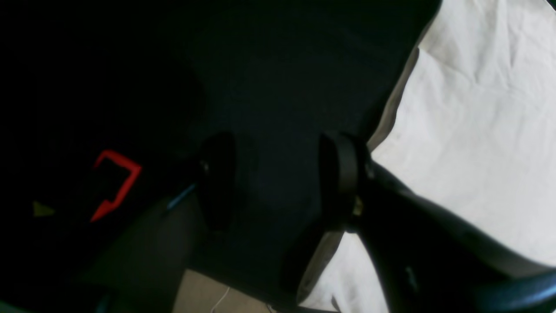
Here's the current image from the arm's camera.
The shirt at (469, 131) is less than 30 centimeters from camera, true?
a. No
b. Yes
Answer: b
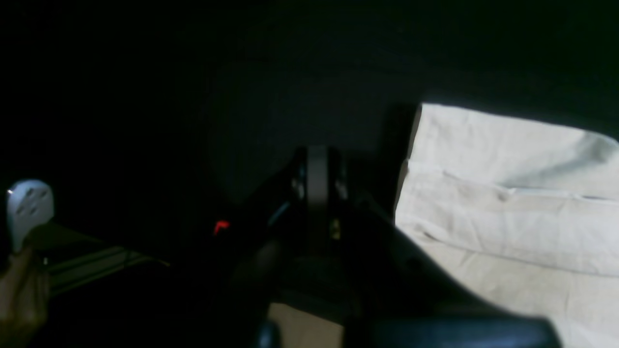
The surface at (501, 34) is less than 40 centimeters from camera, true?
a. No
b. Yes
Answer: b
